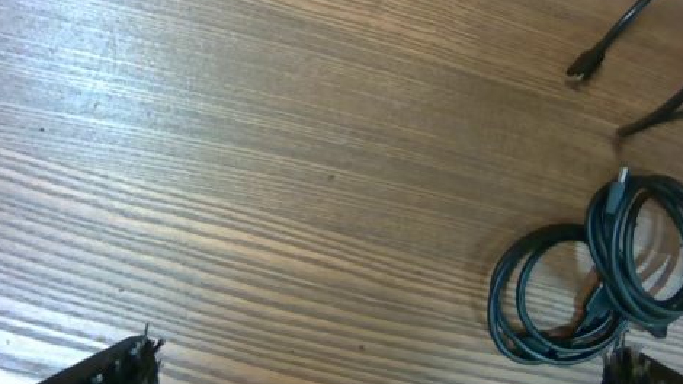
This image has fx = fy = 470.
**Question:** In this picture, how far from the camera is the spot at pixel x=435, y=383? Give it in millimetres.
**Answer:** 302 millimetres.

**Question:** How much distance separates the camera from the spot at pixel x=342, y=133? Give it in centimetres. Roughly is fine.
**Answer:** 29 centimetres.

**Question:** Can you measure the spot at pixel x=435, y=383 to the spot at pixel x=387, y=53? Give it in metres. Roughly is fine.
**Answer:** 0.21 metres.

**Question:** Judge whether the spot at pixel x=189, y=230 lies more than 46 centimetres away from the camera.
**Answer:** No.

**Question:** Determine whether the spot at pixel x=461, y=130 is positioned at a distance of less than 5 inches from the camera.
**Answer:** No.

